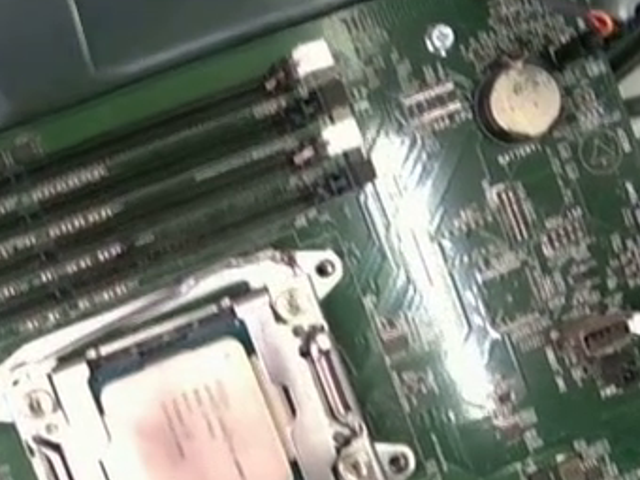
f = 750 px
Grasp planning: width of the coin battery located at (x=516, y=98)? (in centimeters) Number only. 2.3
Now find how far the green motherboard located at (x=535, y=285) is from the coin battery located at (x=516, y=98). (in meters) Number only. 0.050
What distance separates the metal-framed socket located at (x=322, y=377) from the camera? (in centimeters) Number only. 19.4
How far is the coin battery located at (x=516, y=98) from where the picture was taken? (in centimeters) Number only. 19.7
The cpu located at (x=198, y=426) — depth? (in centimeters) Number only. 18.8
